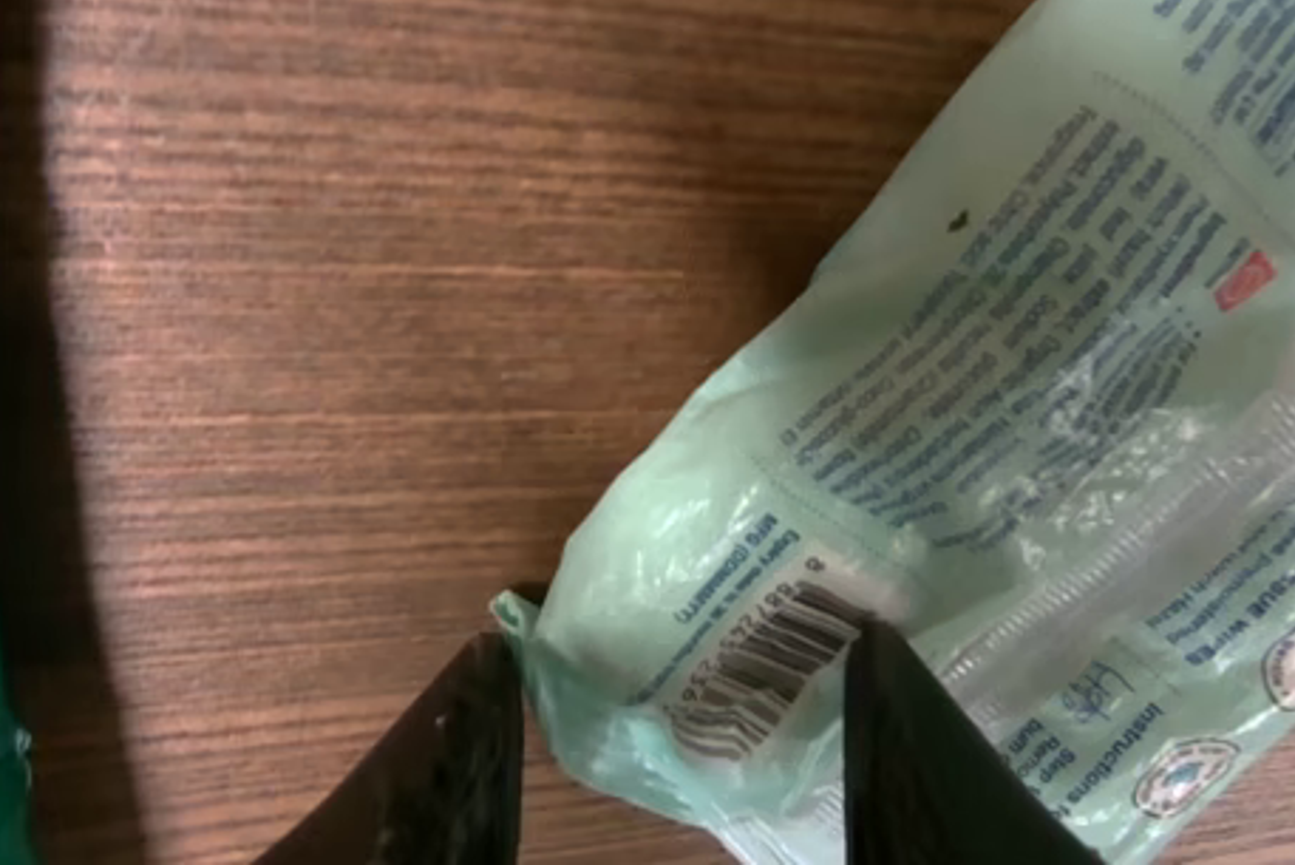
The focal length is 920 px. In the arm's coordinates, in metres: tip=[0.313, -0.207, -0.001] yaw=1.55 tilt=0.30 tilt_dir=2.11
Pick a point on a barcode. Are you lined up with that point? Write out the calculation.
Barcode: at (769, 662)
Spot straight below the gripper: (676, 682)
Offset right in the image ≈ 0.008 m
Offset up in the image ≈ 0.006 m
Image right, in the arm's axes = (cos(yaw), sin(yaw)) = (cos(1.55), sin(1.55)) = (0.021, 1.000)
Image up, in the arm's axes = (-sin(yaw), cos(yaw)) = (-1.000, 0.021)
Move = offset right × image right + offset up × image up = 0.008 × (0.021, 1.000) + 0.006 × (-1.000, 0.021) = (-0.006, 0.008) m
Target = tip + move = (0.313, -0.207) + (-0.006, 0.008) = (0.307, -0.199) m
Distance to move = √((-0.006)² + 0.008²) = 0.010 m
Lined up (within 0.02 m)? 0.010 < 0.02, so yes
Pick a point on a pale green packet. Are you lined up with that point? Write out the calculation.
Pale green packet: at (1157, 395)
Spot straight below the gripper: (676, 682)
Offset right in the image ≈ 0.044 m
Offset up in the image ≈ 0.032 m
Image right, in the arm's axes = (cos(yaw), sin(yaw)) = (cos(1.55), sin(1.55)) = (0.021, 1.000)
Image up, in the arm's axes = (-sin(yaw), cos(yaw)) = (-1.000, 0.021)
Move = offset right × image right + offset up × image up = 0.044 × (0.021, 1.000) + 0.032 × (-1.000, 0.021) = (-0.031, 0.045) m
Target = tip + move = (0.313, -0.207) + (-0.031, 0.045) = (0.282, -0.162) m
Distance to move = √((-0.031)² + 0.045²) = 0.055 m
Lined up (within 0.02 m)? 0.055 ≥ 0.02, so no
